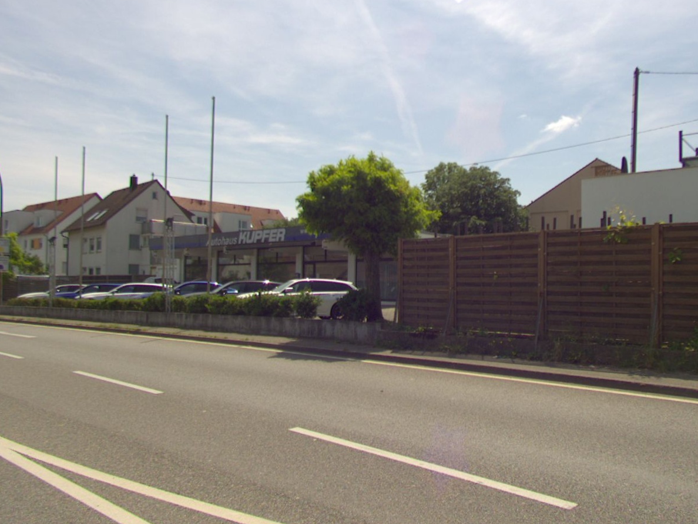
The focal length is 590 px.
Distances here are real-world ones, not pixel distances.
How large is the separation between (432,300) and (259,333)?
19.4 ft

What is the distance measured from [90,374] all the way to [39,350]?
17.1ft

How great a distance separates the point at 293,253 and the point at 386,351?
22.3m

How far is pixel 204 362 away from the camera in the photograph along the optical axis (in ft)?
36.8

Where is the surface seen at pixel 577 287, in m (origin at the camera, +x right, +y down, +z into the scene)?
(3.77, 0.40, 9.39)

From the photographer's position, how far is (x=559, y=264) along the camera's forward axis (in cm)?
962

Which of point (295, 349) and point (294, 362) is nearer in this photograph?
point (294, 362)

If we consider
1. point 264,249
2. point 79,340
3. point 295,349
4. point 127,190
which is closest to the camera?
point 295,349

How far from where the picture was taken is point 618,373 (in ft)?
26.0

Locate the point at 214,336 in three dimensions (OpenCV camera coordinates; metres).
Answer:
(-3.56, 1.94, 15.99)

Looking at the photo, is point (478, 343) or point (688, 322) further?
point (478, 343)

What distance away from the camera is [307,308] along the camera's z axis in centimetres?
1472

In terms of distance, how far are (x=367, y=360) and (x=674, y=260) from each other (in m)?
5.38

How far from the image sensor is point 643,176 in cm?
1947

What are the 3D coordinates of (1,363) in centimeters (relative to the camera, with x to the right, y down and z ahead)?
(-673, 193, 1194)

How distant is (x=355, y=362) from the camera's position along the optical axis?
10.6 m

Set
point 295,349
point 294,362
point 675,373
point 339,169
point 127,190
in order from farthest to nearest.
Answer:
point 127,190 → point 339,169 → point 295,349 → point 294,362 → point 675,373

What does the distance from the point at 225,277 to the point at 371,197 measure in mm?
32046

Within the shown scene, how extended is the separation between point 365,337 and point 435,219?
10.6 feet

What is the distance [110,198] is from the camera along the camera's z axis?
6679 cm

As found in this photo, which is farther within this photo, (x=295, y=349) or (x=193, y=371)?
(x=295, y=349)

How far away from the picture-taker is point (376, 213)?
12937 mm

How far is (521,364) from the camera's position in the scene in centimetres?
913
